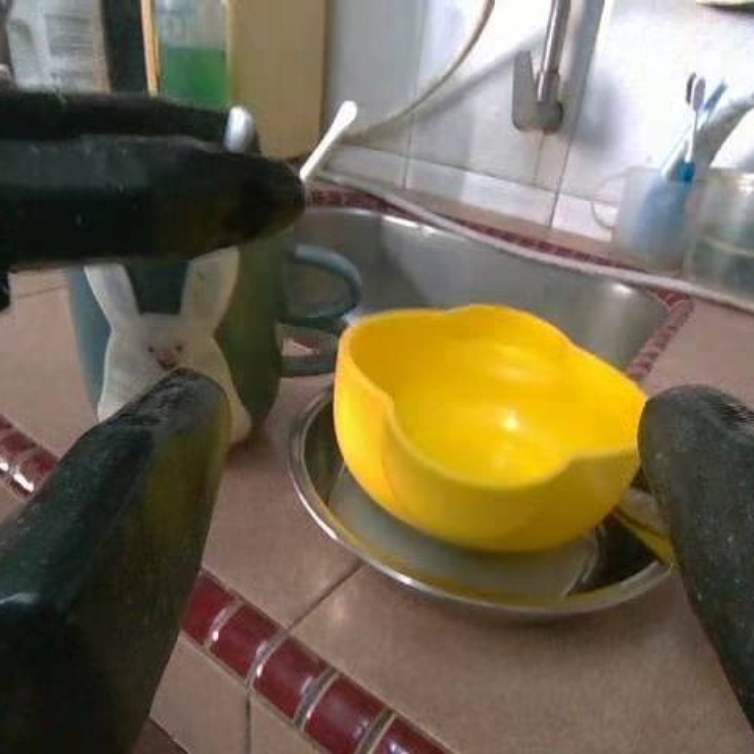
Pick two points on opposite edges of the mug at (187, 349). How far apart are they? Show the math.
Physical size ≈ 9.9 cm
Endpoints: (82, 367), (341, 323)
Size in pixels = √((341 - 82)² + (367 - 323)²) = 263 px
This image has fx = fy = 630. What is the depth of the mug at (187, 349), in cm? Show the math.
Depth = focal length · physical size / size in pixels = 630 · 9.9 / 263 = 23.7 cm
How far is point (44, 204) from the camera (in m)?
0.12
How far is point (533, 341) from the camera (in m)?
0.27
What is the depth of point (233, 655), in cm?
18.6
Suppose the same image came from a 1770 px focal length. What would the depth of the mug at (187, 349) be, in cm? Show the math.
Depth = focal length · physical size / size in pixels = 1770 · 9.9 / 263 = 66.6 cm
